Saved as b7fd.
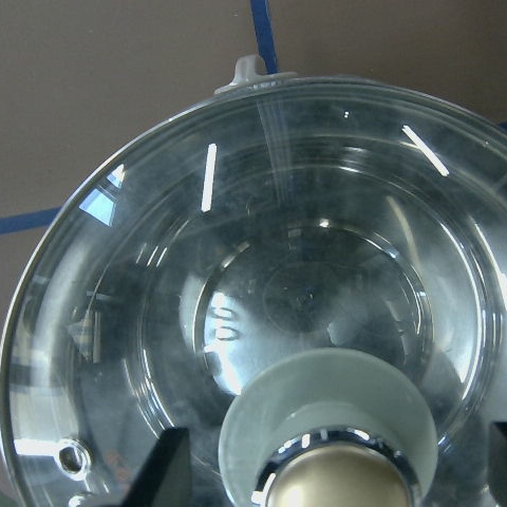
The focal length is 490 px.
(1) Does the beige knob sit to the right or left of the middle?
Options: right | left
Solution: right
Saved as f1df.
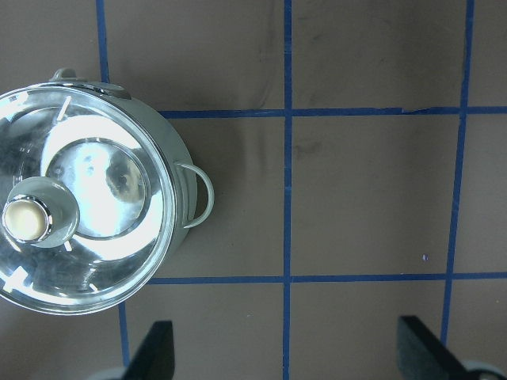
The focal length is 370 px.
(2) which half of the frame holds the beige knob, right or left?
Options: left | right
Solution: left
